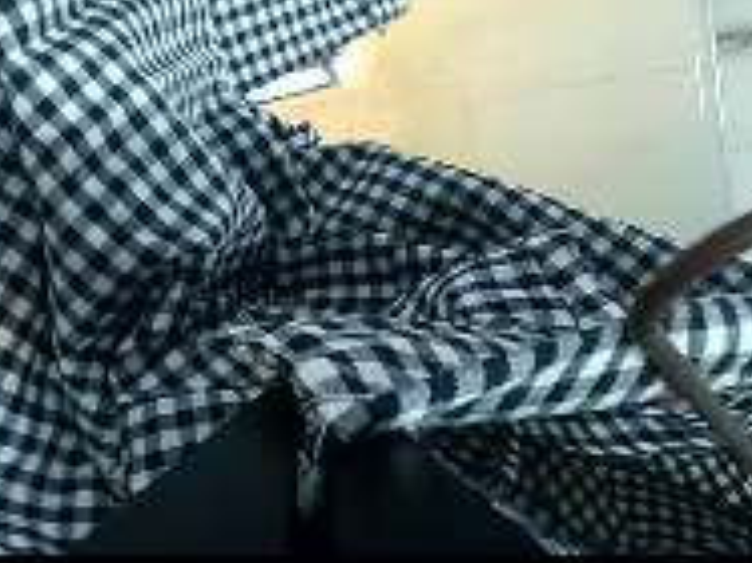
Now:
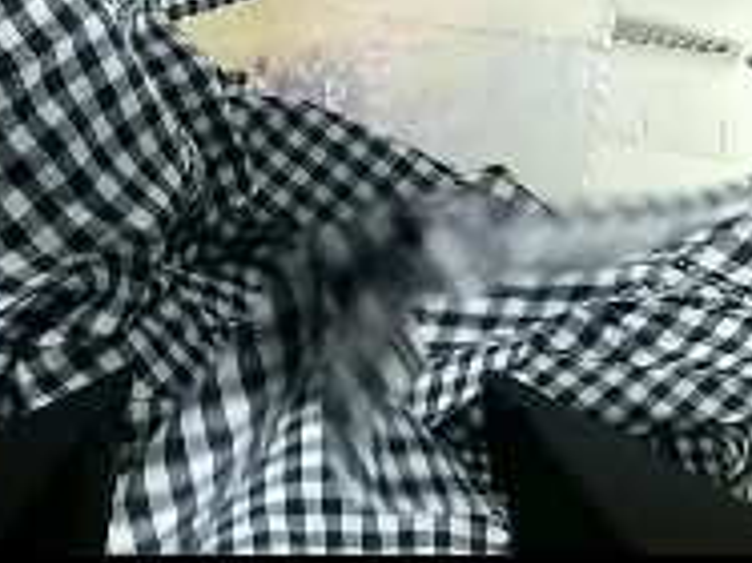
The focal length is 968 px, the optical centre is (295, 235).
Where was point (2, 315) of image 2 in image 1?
[108, 331]
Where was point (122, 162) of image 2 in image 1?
[178, 196]
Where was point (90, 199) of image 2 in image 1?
[153, 225]
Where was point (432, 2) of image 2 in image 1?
[499, 52]
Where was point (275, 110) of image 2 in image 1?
[334, 156]
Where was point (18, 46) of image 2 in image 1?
[80, 118]
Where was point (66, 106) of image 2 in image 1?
[128, 160]
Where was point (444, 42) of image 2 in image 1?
[522, 87]
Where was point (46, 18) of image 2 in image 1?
[99, 95]
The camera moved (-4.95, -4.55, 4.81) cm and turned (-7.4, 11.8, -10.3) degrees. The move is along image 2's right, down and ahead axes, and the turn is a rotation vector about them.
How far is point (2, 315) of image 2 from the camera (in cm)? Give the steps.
In image 1: (108, 331)
Lens distortion: small
With the camera's turn undone = (108, 331) rotated by (7.4, -11.8, 10.3) degrees = (-113, 152)
Parallax in y = 152 − 315 = -163 px
Pixels from centre = 152 − 235 = -83 px
Depth = (focal length × move down − pixels from centre × move ahead) ÷ parallax = (968 × (-4.55) − (-83) × 4.81) ÷ (-163) = (-4404.4 − (-399.23)) ÷ (-163) = -4005.17 ÷ (-163) = 24.6 cm
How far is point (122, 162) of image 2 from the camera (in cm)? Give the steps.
In image 1: (178, 196)
Lens distortion: small
With the camera's turn undone = (178, 196) rotated by (7.4, -11.8, 10.3) degrees = (-14, 24)
Parallax in y = 24 − 162 = -138 px
Pixels from centre = 24 − 235 = -211 px
Depth = (focal length × move down − pixels from centre × move ahead) ÷ parallax = (968 × (-4.55) − (-211) × 4.81) ÷ (-138) = (-4404.4 − (-1014.91)) ÷ (-138) = -3389.49 ÷ (-138) = 24.6 cm
